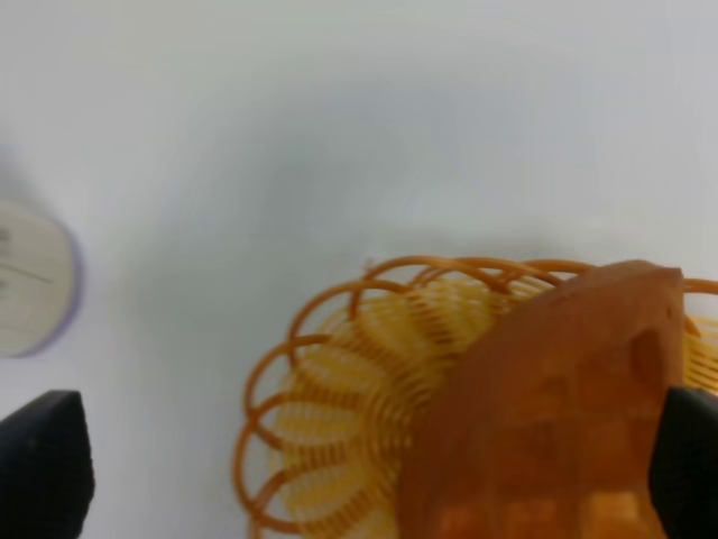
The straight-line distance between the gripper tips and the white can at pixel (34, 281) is 22 centimetres.
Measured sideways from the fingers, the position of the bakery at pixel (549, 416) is 5 centimetres right.
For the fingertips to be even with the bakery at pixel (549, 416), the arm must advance 5 centimetres.
